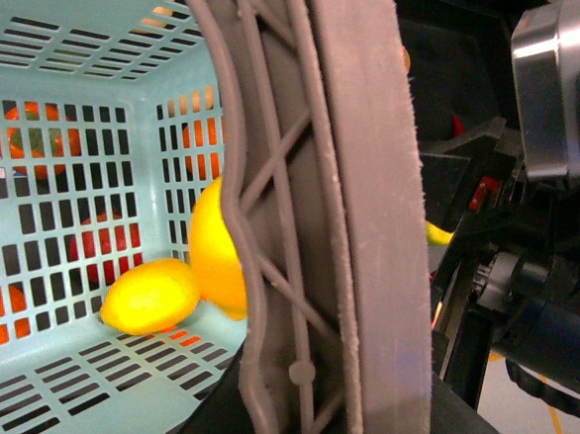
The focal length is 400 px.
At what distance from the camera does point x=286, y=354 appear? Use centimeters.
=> 7.1 cm
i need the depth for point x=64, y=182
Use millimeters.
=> 300 mm
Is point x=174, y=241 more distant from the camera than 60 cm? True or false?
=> false
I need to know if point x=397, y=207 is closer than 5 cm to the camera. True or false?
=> false
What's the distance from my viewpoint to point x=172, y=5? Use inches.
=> 7.9 in
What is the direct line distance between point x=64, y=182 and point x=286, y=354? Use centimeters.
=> 29.2 cm
